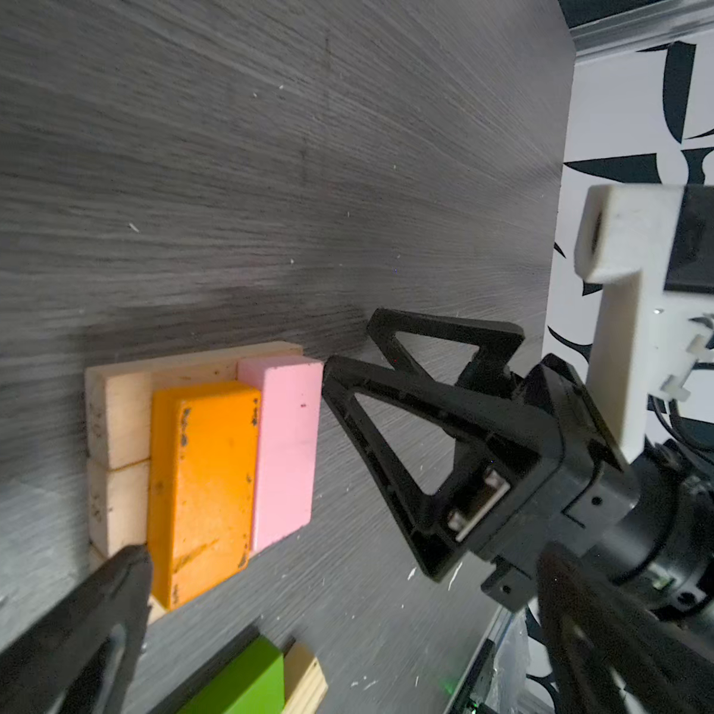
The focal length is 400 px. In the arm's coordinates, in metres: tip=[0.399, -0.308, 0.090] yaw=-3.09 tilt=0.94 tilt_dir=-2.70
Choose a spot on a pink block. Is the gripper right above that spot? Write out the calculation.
Pink block: pixel (286, 378)
Going straight down, the gripper lands at: (219, 507)
Gap right in the picture ≈ 0.027 m
Gap up in the picture ≈ 0.033 m
Picture right, in the arm's axes = (cos(yaw), sin(yaw)) = (cos(-3.09), sin(-3.09)) = (-0.999, -0.052)
Picture up, in the arm's axes = (-sin(yaw), cos(yaw)) = (0.052, -0.999)
Move = gap right × picture right + gap up × picture up = 0.027 × (-0.999, -0.052) + 0.033 × (0.052, -0.999) = (-0.025, -0.034) m
New position = tip + move = (0.399, -0.308) + (-0.025, -0.034) = (0.374, -0.342) m
Length of the move = √((-0.025)² + (-0.034)²) = 0.042 m
Lined up (within 0.02 m)? 0.042 ≥ 0.02, so no
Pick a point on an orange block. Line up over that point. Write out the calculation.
Orange block: pixel (203, 425)
Going straight down, the gripper lands at: (219, 507)
Gap right in the picture ≈ -0.005 m
Gap up in the picture ≈ 0.025 m
Picture right, in the arm's axes = (cos(yaw), sin(yaw)) = (cos(-3.09), sin(-3.09)) = (-0.999, -0.052)
Picture up, in the arm's axes = (-sin(yaw), cos(yaw)) = (0.052, -0.999)
Move = gap right × picture right + gap up × picture up = -0.005 × (-0.999, -0.052) + 0.025 × (0.052, -0.999) = (0.006, -0.025) m
New position = tip + move = (0.399, -0.308) + (0.006, -0.025) = (0.405, -0.333) m
Length of the move = √(0.006² + (-0.025)²) = 0.026 m
Lined up already (within 0.02 m)? 0.026 ≥ 0.02, so no
